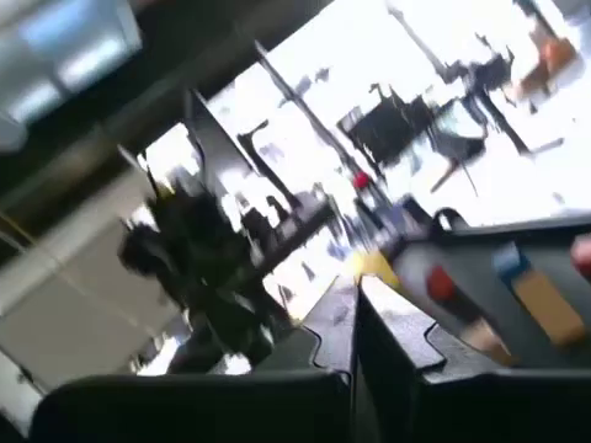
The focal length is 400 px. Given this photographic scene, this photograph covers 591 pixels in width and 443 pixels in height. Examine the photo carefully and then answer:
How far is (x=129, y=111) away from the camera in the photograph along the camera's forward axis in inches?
137.21

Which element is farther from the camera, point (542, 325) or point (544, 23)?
point (544, 23)

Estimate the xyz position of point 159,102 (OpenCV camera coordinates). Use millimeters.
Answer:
(-1158, -1017, 3512)

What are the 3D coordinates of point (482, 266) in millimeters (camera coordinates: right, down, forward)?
(250, 60, 521)

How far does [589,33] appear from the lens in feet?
10.729

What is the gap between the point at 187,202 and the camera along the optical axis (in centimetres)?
51.1

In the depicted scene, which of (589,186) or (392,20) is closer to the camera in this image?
(589,186)

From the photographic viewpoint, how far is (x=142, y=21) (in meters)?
3.430

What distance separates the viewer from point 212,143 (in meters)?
3.562

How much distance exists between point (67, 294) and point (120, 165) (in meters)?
1.283

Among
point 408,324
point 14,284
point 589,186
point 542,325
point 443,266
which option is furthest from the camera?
point 14,284

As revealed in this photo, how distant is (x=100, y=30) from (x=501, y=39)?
3257mm

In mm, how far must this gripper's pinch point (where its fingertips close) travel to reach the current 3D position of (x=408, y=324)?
35

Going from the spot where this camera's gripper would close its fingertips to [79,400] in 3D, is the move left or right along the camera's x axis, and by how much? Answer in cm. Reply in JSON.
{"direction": "left", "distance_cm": 3.7}

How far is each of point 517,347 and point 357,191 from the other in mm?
2990

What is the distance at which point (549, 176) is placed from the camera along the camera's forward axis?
2415 millimetres

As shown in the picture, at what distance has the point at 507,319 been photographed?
0.402 metres

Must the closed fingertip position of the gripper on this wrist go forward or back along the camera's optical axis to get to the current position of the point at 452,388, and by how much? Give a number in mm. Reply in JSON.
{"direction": "back", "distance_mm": 63}

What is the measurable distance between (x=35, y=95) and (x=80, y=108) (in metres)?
0.344

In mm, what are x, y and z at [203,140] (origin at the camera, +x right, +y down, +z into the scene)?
(-793, -703, 3559)

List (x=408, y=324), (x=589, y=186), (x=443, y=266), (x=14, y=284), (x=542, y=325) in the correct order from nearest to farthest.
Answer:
(x=408, y=324), (x=542, y=325), (x=443, y=266), (x=589, y=186), (x=14, y=284)

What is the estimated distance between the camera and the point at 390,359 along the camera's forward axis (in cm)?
6.9

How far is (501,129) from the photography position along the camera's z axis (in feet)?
10.823

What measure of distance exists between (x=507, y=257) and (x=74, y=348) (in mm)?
2767

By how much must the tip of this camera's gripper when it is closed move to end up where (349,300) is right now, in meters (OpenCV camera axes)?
(-0.006, -0.002, -0.023)

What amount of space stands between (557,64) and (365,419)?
3950mm

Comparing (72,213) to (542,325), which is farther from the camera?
(72,213)
